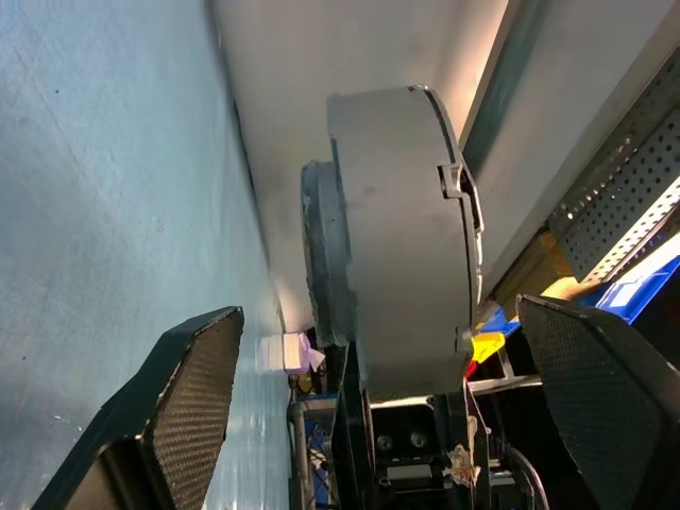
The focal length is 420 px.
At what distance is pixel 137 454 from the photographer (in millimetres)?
61

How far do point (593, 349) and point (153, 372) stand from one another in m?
0.08

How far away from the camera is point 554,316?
0.09 metres

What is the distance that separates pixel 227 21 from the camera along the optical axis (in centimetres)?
48.3

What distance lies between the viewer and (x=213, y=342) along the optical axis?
8.7cm

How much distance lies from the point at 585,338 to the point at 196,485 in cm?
7.7

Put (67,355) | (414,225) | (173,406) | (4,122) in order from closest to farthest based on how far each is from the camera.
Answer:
(173,406) < (414,225) < (4,122) < (67,355)

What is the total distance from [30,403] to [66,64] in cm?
14.5

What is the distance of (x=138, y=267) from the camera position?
24.3cm

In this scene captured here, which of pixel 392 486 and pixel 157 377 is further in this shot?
pixel 392 486

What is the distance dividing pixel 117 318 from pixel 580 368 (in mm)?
207

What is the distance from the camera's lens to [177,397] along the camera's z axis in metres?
0.07

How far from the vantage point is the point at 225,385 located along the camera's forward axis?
96 mm

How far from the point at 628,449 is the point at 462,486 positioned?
90 mm

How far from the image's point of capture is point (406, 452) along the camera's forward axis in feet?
0.53

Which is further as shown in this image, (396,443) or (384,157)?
(396,443)

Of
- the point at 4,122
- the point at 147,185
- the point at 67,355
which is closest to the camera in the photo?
the point at 4,122

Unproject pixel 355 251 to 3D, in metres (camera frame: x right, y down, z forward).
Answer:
(0.003, -0.002, 0.088)

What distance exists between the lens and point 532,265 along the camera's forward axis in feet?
2.83

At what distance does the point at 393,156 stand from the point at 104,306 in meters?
0.17

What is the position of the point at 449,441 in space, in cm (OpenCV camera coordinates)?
(3.9, 6.4, 14.7)

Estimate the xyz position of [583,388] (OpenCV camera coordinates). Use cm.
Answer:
(4.6, 2.4, 7.9)

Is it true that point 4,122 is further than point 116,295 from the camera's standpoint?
No
